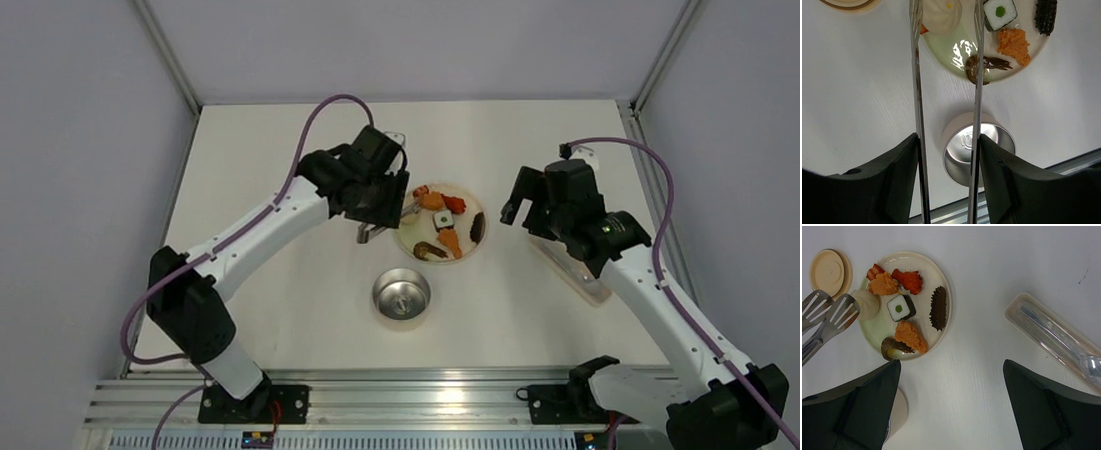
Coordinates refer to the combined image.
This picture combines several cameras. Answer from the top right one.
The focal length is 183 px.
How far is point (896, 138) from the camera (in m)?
0.321
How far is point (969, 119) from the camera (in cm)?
28.2
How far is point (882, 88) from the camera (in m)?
0.291
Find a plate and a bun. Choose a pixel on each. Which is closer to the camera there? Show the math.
Plate: at (942, 44), depth ≈ 27.5 cm
Bun: at (941, 16), depth ≈ 22.2 cm
Comparison: 22.2 < 27.5
Answer: bun
